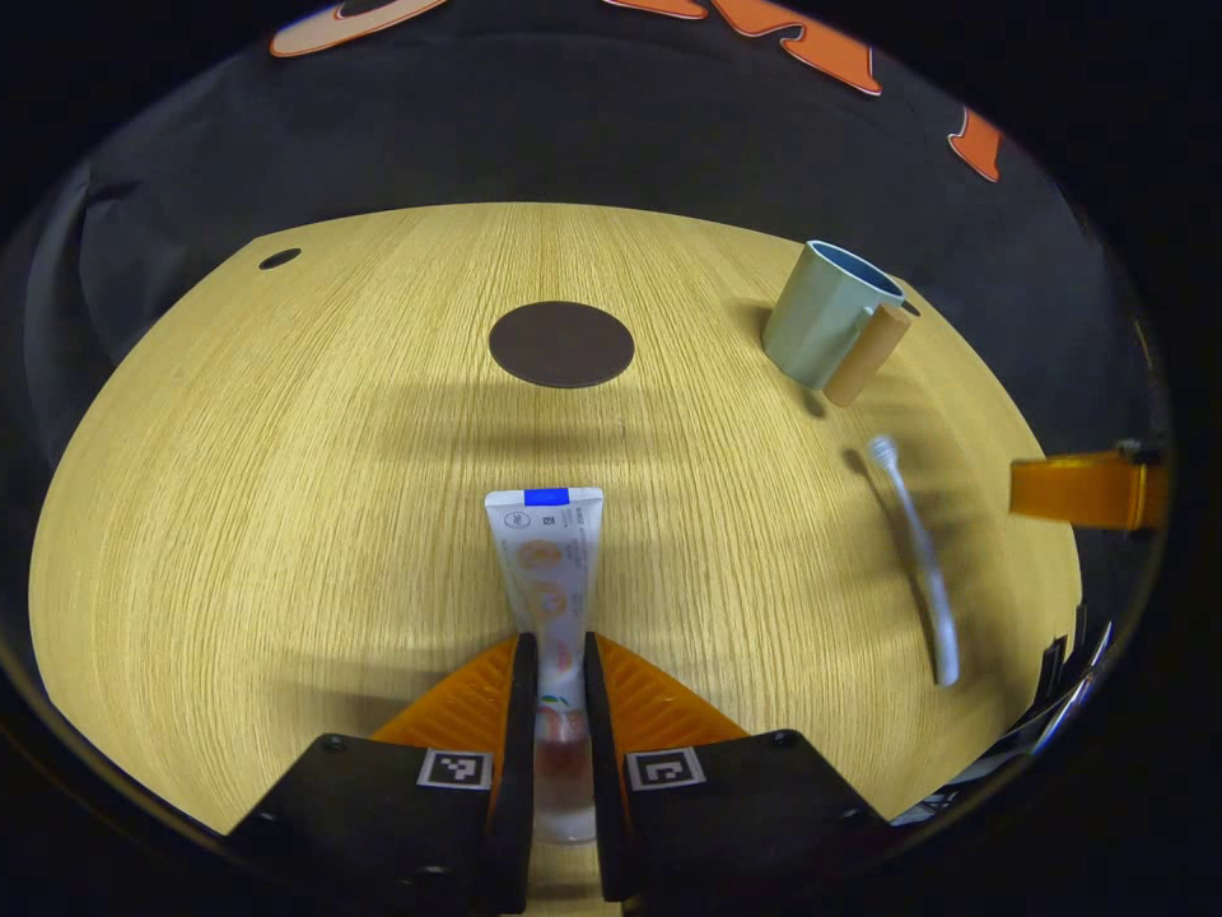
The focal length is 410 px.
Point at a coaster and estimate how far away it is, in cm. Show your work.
Location: (561, 344)
Edge pixels: (489, 345), (634, 345)
Span in the image = 634 - 489 = 145 px
Physical span ≈ 9.7 cm
Depth = focal length × physical span / span in the image = 410 × 9.7 / 145 = 27.4 cm
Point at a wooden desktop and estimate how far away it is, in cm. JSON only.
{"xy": [252, 510], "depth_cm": 17.7}
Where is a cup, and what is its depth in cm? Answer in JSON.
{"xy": [819, 312], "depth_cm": 21.1}
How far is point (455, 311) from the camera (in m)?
0.275
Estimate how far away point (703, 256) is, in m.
0.362
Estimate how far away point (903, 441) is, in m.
0.236
